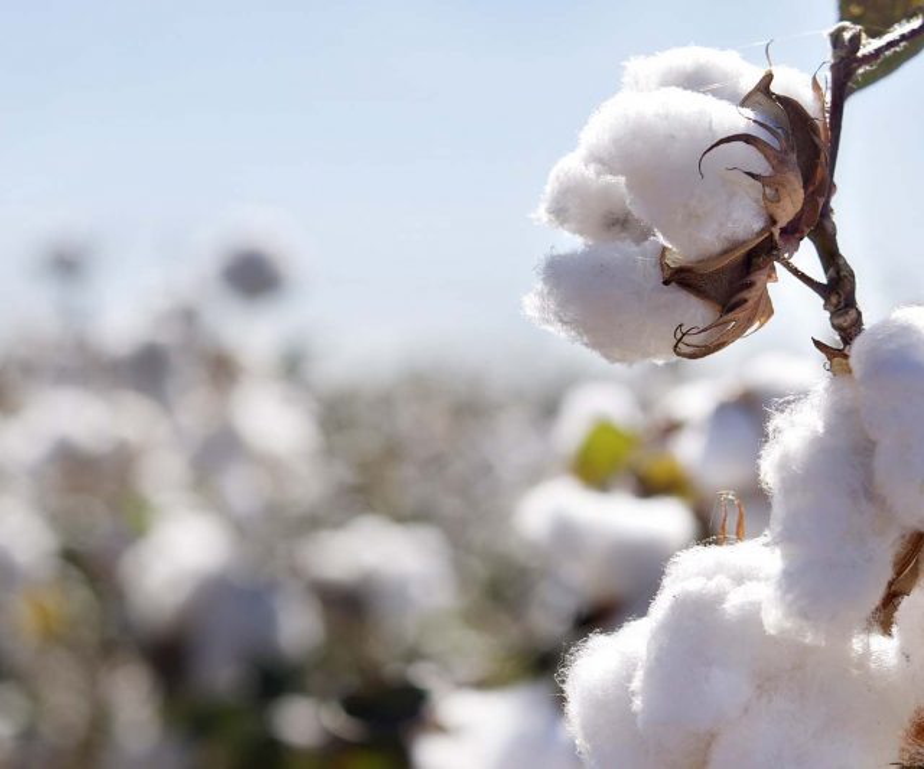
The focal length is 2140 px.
Tell me if the green leaf near <604, 453> is beyond 90 cm from the camera.
(1) Yes
(2) No
1
Distance between the cluster of cotton bolls near <654, 201> and the green leaf near <604, 453> please
(1) 22.1 cm
(2) 31.4 cm
(3) 63.4 cm
(4) 44.6 cm
3
Depth of the cluster of cotton bolls near <654, 201> from the viewer?
(1) 50.9 cm
(2) 30.0 cm
1
distance from pixel <813, 452> to pixel <673, 234>?
(1) 12.0 cm
(2) 6.2 cm
(3) 3.2 cm
(4) 1.7 cm
2
